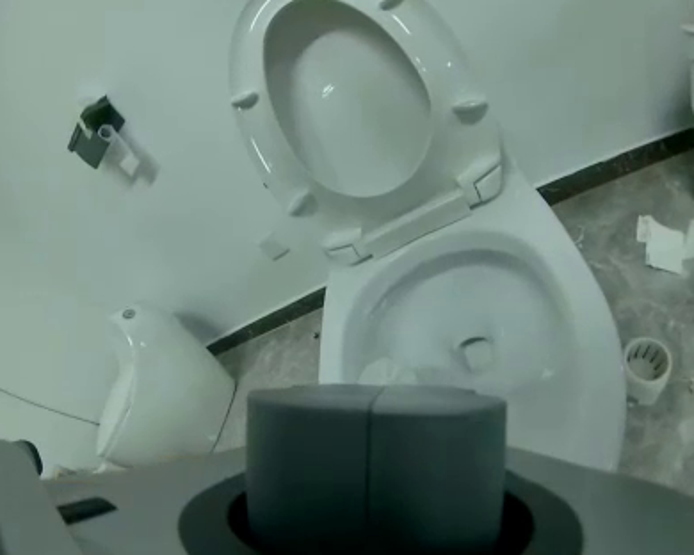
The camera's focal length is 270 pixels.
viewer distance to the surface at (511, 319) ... 39.1 cm.
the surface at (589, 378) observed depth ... 15.8 cm.
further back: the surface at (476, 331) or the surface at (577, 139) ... The surface at (577, 139).
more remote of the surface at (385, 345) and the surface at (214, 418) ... The surface at (214, 418).
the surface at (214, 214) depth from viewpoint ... 88.4 cm.
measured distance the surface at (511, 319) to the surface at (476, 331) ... 9.3 cm.
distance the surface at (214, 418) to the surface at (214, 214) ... 81.4 cm.
